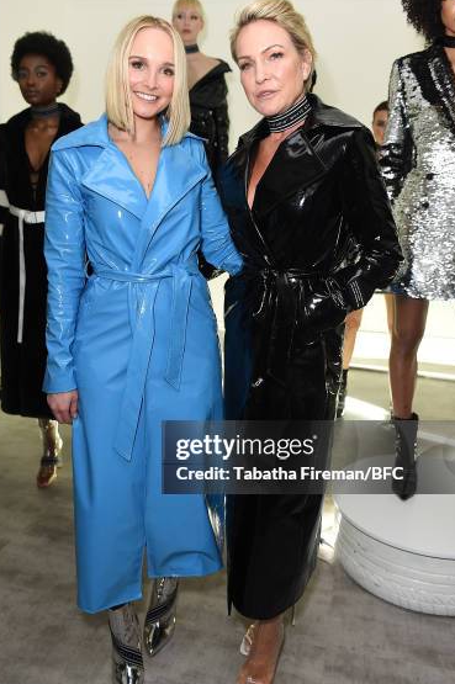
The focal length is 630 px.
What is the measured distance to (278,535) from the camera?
178 centimetres

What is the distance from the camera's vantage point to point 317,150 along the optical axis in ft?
5.28

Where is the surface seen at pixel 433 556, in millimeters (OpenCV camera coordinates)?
(696, 725, 2152)

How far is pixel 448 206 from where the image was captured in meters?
2.20

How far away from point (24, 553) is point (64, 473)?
2.39ft

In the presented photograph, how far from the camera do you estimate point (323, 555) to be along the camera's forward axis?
2.64 meters

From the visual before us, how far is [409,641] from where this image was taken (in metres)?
2.14

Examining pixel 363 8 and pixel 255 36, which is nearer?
pixel 255 36

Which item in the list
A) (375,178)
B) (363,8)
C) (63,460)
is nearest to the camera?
(375,178)

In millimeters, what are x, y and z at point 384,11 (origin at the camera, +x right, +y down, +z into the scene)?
(1252, -2643, 5011)

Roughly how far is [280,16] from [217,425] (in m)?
1.13

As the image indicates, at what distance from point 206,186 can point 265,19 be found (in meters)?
0.46

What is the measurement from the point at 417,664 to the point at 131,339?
1385 millimetres

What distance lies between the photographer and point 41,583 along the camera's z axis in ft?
7.90

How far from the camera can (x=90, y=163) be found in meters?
1.64

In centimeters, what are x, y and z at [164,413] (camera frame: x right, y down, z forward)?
(-18, 20, 177)

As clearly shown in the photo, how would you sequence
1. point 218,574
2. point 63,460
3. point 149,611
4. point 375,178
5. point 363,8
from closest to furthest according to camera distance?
point 375,178 < point 149,611 < point 218,574 < point 63,460 < point 363,8

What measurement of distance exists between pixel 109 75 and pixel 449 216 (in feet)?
4.13

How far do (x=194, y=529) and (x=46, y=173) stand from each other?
1610 mm

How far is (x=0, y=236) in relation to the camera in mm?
2908

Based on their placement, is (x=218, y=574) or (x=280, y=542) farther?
(x=218, y=574)

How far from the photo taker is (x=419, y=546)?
2.17m

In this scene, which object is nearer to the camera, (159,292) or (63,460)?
(159,292)
